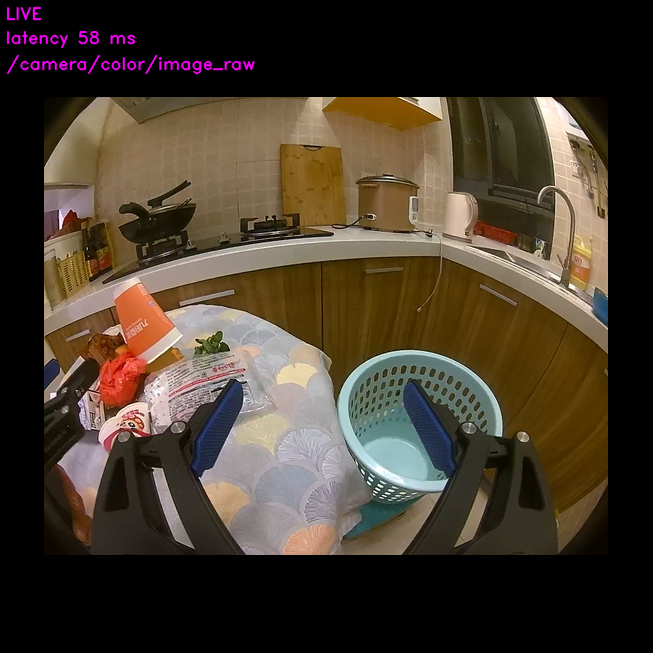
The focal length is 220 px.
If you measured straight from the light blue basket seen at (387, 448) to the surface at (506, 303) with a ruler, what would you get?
52.1 cm
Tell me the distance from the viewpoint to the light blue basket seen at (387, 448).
43.8 cm
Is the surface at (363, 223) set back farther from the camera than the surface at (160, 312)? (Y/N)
Y
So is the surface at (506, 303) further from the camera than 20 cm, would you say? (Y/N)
Y
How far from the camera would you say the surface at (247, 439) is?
19.3 cm
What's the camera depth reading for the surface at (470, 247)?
61.9 cm
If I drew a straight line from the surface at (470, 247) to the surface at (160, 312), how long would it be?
89.0 cm
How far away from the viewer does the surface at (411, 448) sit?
42.5 cm
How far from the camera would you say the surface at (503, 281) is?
45.4 cm
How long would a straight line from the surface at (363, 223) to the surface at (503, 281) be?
59.3 cm
